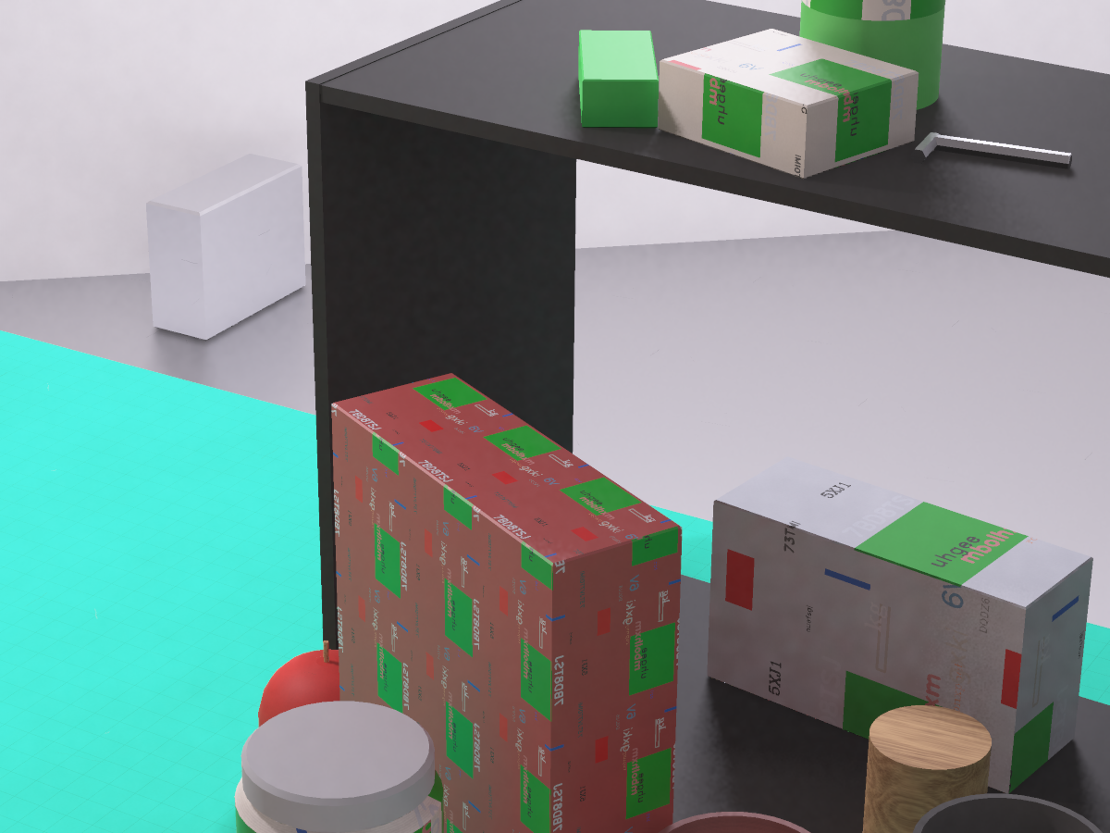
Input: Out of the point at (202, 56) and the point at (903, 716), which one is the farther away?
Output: The point at (202, 56).
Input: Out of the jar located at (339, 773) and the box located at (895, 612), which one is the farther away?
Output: The box.
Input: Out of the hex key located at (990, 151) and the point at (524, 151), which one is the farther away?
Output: The point at (524, 151).
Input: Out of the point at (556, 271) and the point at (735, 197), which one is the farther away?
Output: The point at (735, 197).
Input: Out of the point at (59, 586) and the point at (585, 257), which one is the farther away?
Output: The point at (585, 257).
